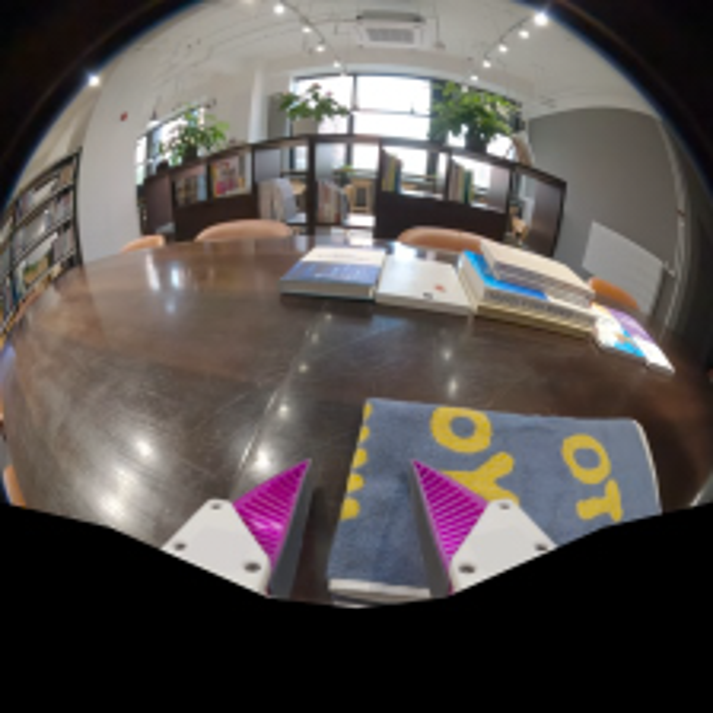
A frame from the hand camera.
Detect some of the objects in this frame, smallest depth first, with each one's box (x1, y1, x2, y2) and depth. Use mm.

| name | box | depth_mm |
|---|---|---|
| blue towel | [328, 398, 659, 602] | 160 |
| book | [462, 251, 595, 331] | 390 |
| book | [474, 302, 592, 337] | 397 |
| book | [484, 242, 595, 309] | 398 |
| book | [280, 245, 385, 299] | 439 |
| book | [376, 255, 471, 315] | 444 |
| orange chair | [398, 226, 481, 255] | 759 |
| orange chair | [194, 220, 293, 242] | 825 |
| dark wooden bookshelf | [143, 134, 567, 258] | 1307 |

